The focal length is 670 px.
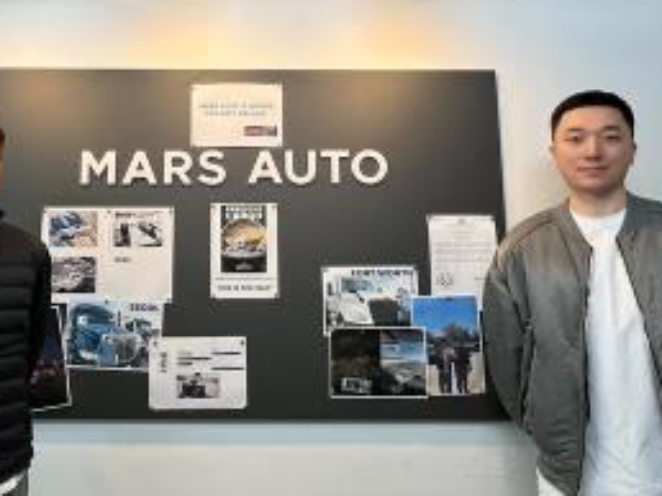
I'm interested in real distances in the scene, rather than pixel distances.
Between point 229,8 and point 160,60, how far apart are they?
312 millimetres

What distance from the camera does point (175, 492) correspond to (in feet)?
7.21

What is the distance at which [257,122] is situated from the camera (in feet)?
7.46

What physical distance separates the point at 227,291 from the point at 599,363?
1085 millimetres

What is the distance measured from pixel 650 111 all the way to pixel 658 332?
95 centimetres

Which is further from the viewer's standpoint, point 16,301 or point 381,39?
point 381,39

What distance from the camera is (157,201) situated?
2197 millimetres

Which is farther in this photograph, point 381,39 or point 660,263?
point 381,39

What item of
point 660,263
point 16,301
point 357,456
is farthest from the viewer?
point 357,456

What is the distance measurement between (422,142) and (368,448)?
1.02 metres

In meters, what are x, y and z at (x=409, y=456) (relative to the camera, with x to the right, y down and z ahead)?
(0.23, 0.65, 2.31)

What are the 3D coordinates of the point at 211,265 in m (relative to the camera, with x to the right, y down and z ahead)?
(-0.41, 0.05, 2.21)

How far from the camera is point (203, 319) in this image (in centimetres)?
220

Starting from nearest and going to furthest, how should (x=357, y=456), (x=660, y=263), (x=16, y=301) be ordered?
(x=16, y=301) → (x=660, y=263) → (x=357, y=456)

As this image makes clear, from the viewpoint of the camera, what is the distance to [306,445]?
2.26 m

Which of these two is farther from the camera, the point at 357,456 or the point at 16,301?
the point at 357,456

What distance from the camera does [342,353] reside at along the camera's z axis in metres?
2.27

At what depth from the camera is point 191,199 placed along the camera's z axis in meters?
2.22

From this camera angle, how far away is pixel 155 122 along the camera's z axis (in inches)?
87.4

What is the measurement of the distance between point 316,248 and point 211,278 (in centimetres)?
36

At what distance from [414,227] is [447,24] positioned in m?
0.75

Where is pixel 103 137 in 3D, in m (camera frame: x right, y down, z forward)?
(-0.78, -0.38, 2.19)

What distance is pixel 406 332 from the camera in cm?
230
